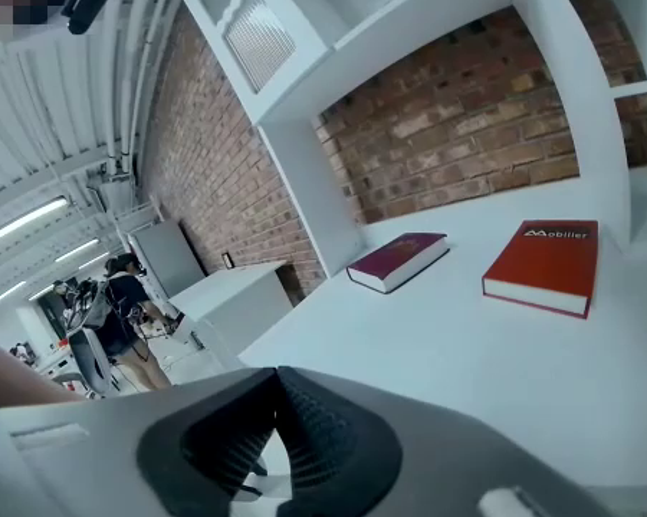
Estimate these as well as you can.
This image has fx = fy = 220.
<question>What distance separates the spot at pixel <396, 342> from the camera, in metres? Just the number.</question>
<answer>0.331</answer>
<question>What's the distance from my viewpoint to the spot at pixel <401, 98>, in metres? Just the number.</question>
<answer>0.561</answer>
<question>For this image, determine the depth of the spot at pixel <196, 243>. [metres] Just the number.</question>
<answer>2.058</answer>
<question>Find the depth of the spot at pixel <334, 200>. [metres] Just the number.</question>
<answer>0.713</answer>
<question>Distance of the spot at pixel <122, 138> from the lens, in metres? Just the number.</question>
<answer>1.414</answer>
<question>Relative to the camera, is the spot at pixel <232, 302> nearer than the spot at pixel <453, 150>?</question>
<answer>No</answer>
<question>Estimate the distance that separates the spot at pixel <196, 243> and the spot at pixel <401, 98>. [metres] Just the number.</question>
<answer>2.204</answer>
